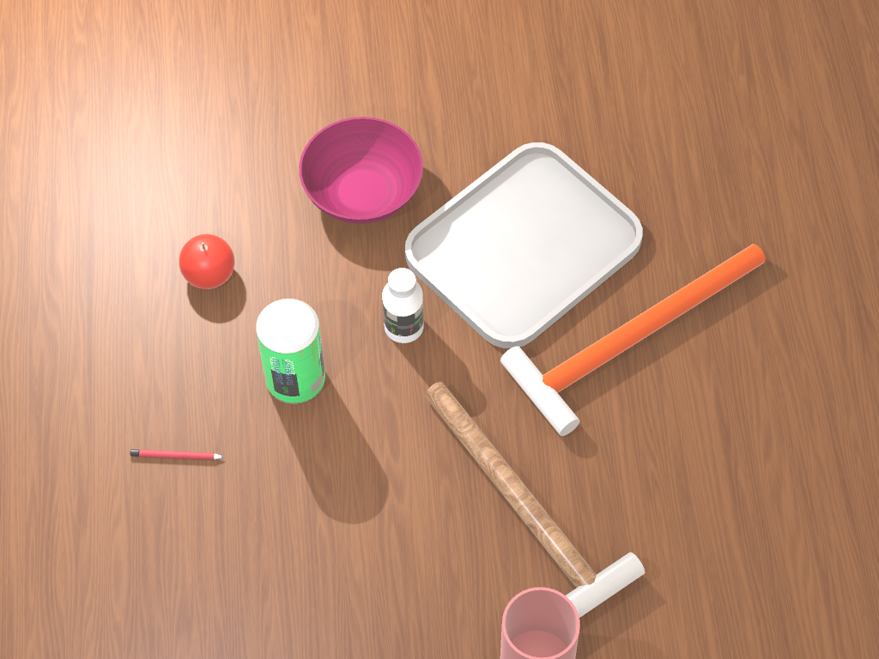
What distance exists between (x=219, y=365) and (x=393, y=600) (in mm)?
339

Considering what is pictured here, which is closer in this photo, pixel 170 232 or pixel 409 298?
pixel 409 298

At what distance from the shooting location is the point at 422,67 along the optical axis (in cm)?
235.8

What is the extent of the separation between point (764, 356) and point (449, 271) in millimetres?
365

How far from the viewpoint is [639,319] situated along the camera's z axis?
7.059ft

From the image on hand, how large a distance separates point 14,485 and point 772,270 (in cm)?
87.3

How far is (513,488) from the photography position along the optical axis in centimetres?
205.1

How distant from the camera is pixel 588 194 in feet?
7.418

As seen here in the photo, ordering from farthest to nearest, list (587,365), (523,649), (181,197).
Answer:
(181,197) > (587,365) > (523,649)

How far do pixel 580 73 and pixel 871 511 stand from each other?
64.6cm

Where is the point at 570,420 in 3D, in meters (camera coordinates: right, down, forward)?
(0.140, 0.097, 2.089)

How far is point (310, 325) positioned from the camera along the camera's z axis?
2.040m

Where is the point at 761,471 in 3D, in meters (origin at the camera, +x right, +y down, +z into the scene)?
(0.345, 0.152, 2.086)

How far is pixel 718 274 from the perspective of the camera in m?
2.180

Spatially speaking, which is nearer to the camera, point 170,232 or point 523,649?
point 523,649

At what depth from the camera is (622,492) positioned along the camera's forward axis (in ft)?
6.809

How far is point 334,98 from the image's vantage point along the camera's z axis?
233.6 cm
